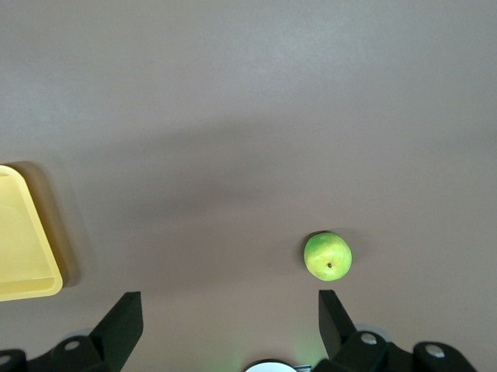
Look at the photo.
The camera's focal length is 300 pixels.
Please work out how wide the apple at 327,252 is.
8.0 centimeters

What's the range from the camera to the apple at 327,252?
50.6 centimeters

